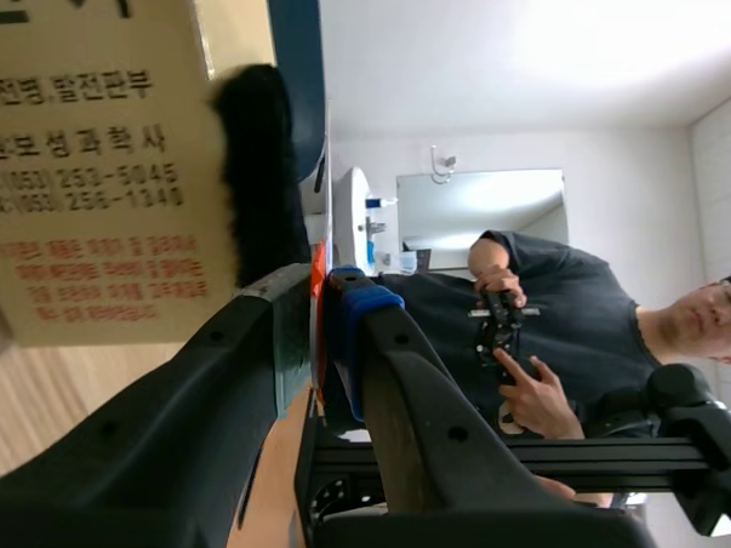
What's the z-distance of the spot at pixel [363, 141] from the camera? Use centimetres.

275.8 centimetres

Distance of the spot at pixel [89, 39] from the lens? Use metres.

0.128 metres

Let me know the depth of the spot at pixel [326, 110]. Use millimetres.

629 millimetres

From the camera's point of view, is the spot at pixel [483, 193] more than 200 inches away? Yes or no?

No

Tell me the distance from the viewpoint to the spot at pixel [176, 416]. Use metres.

0.068 metres

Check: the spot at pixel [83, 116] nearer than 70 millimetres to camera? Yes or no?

No

